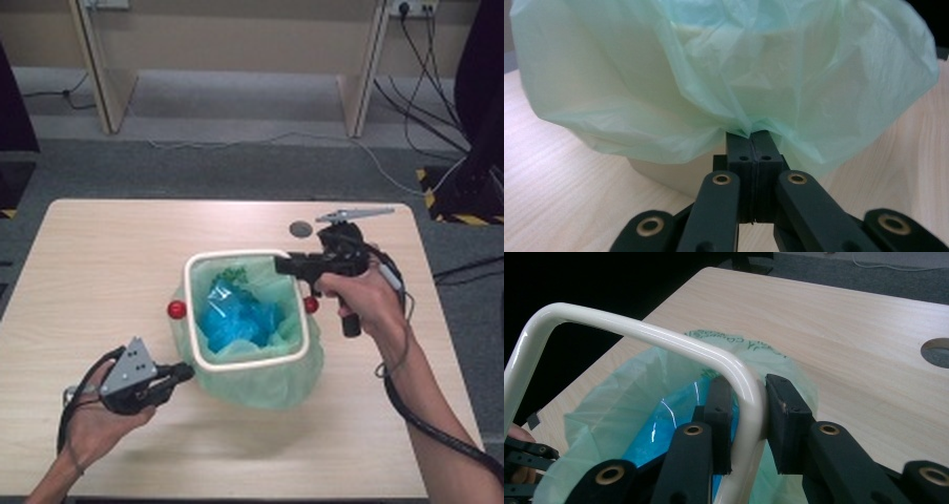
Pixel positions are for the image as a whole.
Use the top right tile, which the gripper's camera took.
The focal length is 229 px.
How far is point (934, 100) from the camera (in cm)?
28.9
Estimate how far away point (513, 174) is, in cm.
21.7
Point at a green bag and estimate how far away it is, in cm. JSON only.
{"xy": [724, 68], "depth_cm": 8.9}
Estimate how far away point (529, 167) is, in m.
0.223
